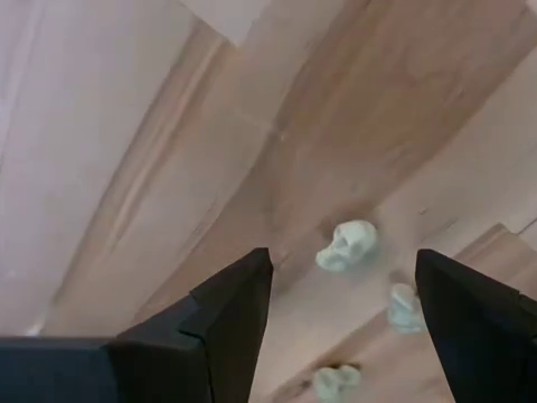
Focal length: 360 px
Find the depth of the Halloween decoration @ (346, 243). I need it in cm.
11.9 cm
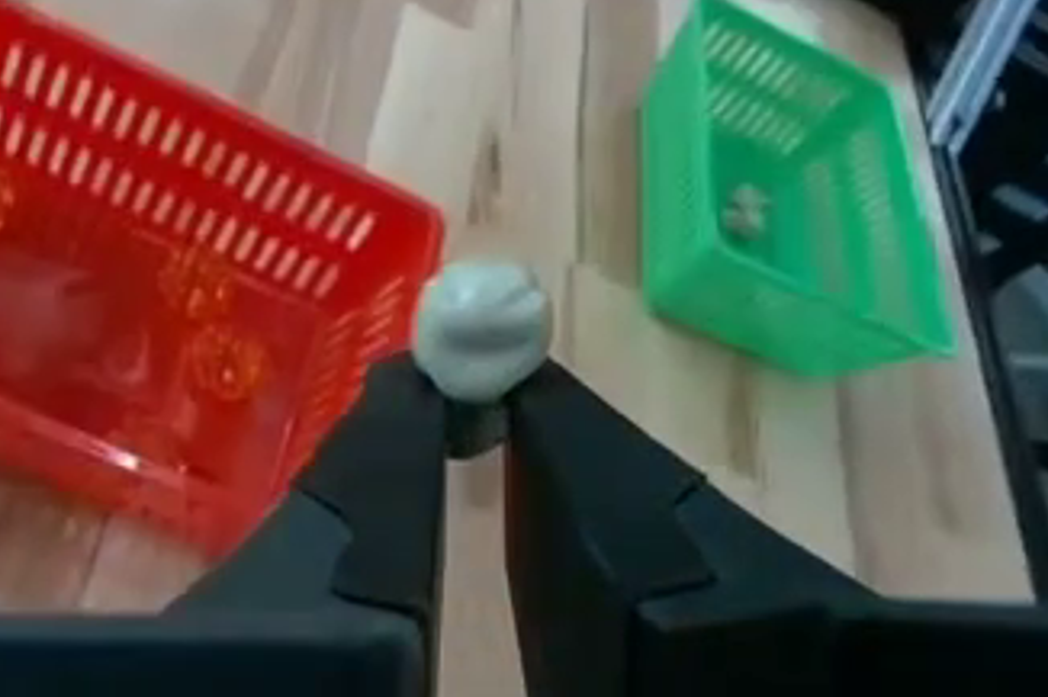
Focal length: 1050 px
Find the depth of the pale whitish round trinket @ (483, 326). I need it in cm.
9.7 cm
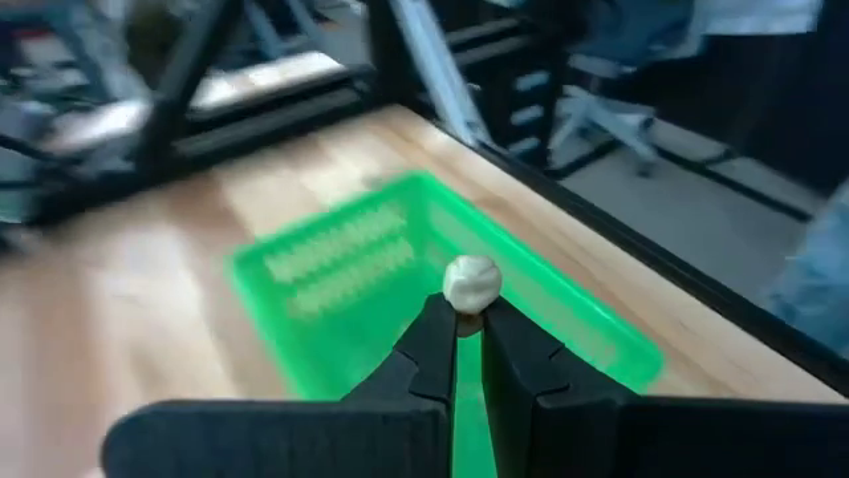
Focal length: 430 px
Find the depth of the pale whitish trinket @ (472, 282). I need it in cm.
9.7 cm
